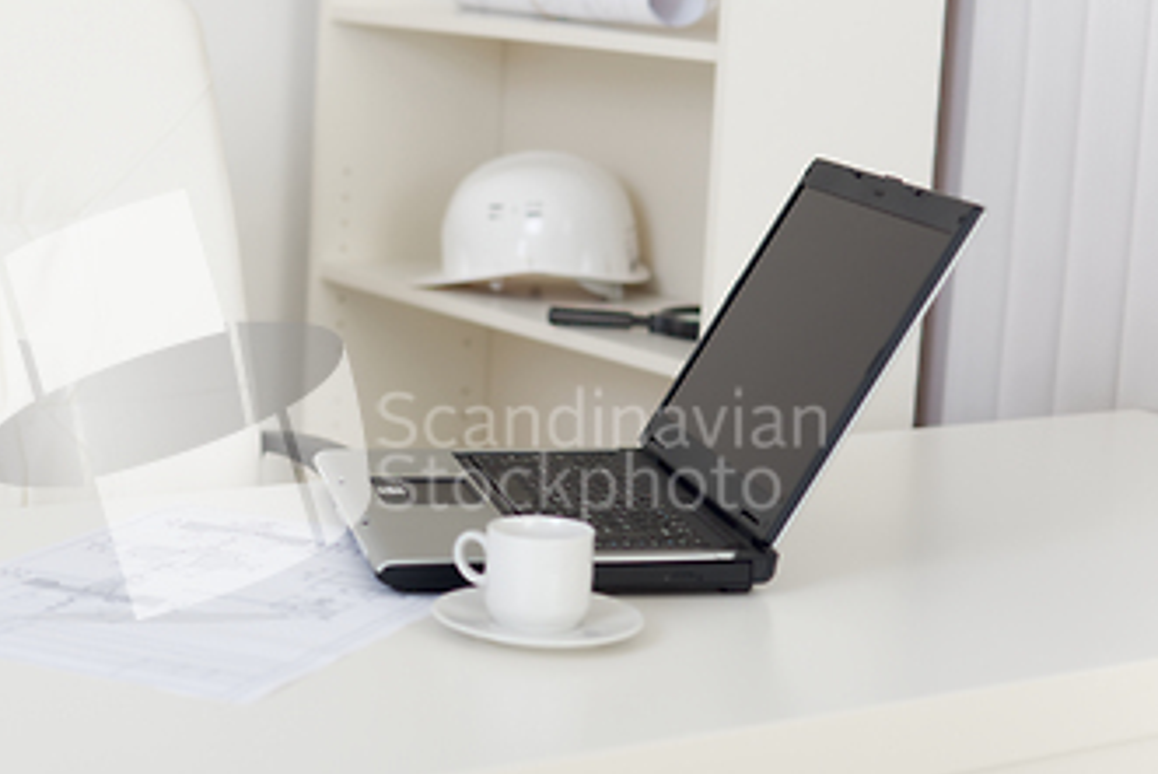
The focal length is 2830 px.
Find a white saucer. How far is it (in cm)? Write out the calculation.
Pixel: (575, 639)
Endpoints: (435, 614), (641, 628)
Size in pixels = √((641 - 435)² + (628 - 614)²) = 206 px
Real size ≈ 14.3 cm
Depth = focal length · real size / size in pixels = 2830 · 14.3 / 206 = 196.5 cm
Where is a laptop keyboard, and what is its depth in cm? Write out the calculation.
Pixel: (592, 495)
Endpoints: (460, 457), (718, 544)
Size in pixels = √((718 - 460)² + (544 - 457)²) = 272 px
Real size ≈ 21.4 cm
Depth = focal length · real size / size in pixels = 2830 · 21.4 / 272 = 222.7 cm
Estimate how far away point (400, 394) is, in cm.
359.1
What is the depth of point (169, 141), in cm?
278.0
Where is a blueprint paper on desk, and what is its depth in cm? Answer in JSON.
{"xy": [208, 586], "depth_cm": 204.0}
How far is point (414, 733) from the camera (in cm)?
177.4
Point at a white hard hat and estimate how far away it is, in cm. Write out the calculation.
Pixel: (540, 225)
Endpoints: (446, 222), (634, 229)
Size in pixels = √((634 - 446)² + (229 - 222)²) = 188 px
Real size ≈ 21.2 cm
Depth = focal length · real size / size in pixels = 2830 · 21.2 / 188 = 319.1 cm
